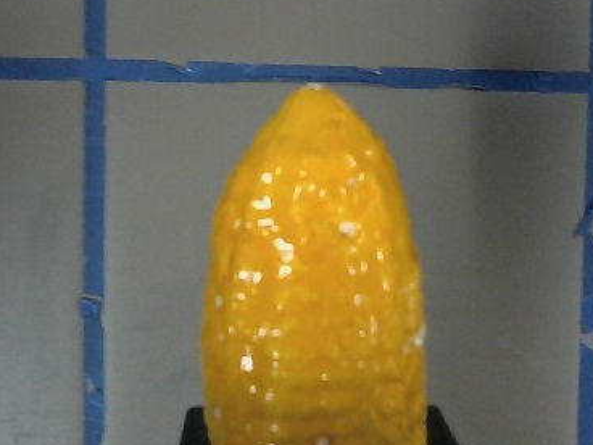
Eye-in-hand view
Operator: Depth to the spot at (569, 29), please. Measure in centimetres. Leave out the unit.
Robot: 34.8
Operator: Which is more close to camera, the spot at (111, 174) or the spot at (313, 166)?
Robot: spot at (313, 166)
Operator: How far off is the spot at (89, 234) from whoever took this picture? Measure in centimetres. Leave out the unit.
Robot: 33.8
Operator: What's the depth of the spot at (551, 129) in this frame? Measure in centimetres. Leave out the unit.
Robot: 35.3
Operator: Need the closer of the spot at (199, 107) and the spot at (321, 133) to the camera.
Robot: spot at (321, 133)
